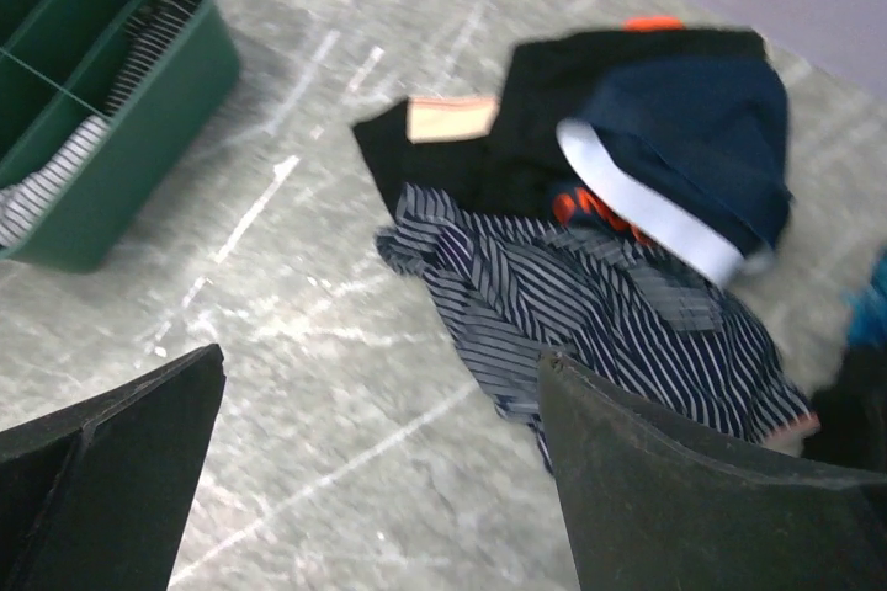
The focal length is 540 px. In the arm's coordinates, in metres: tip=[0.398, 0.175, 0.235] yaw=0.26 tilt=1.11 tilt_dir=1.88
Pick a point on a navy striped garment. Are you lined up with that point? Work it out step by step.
Navy striped garment: pixel (541, 286)
Going straight down, the gripper lands at: (420, 395)
Offset right in the picture ~ 0.082 m
Offset up in the picture ~ 0.069 m
Picture right, in the arm's axes = (cos(yaw), sin(yaw)) = (cos(0.26), sin(0.26)) = (0.966, 0.257)
Picture up, in the arm's axes = (-sin(yaw), cos(yaw)) = (-0.257, 0.966)
Move = offset right * picture right + offset up * picture up = 0.082 * (0.966, 0.257) + 0.069 * (-0.257, 0.966) = (0.061, 0.088) m
Goal = tip + move = (0.398, 0.175) + (0.061, 0.088) = (0.459, 0.263) m
Distance to move = sqrt(0.061**2 + 0.088**2) = 0.107 m
Lined up (within 0.02 m)? 0.107 >= 0.02, so no
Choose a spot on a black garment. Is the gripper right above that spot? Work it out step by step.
Black garment: pixel (860, 440)
Going straight down, the gripper lands at: (420, 395)
Offset right in the picture ~ 0.226 m
Offset up in the picture ~ -0.026 m
Picture right, in the arm's axes = (cos(yaw), sin(yaw)) = (cos(0.26), sin(0.26)) = (0.966, 0.257)
Picture up, in the arm's axes = (-sin(yaw), cos(yaw)) = (-0.257, 0.966)
Move = offset right * picture right + offset up * picture up = 0.226 * (0.966, 0.257) + (-0.026) * (-0.257, 0.966) = (0.225, 0.033) m
Goal = tip + move = (0.398, 0.175) + (0.225, 0.033) = (0.623, 0.208) m
Distance to move = sqrt(0.225**2 + 0.033**2) = 0.227 m
Lined up (within 0.02 m)? 0.227 >= 0.02, so no
